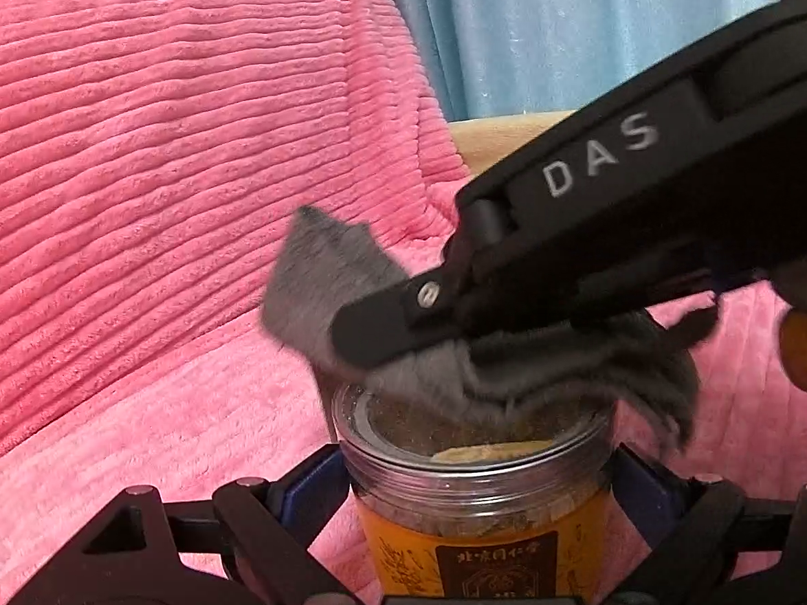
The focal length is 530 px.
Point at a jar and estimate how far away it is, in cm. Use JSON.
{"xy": [465, 512], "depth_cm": 11.6}
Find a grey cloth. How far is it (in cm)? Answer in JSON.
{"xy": [495, 379], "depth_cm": 11.8}
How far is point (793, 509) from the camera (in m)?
0.090
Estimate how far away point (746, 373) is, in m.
0.325
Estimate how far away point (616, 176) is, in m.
0.077
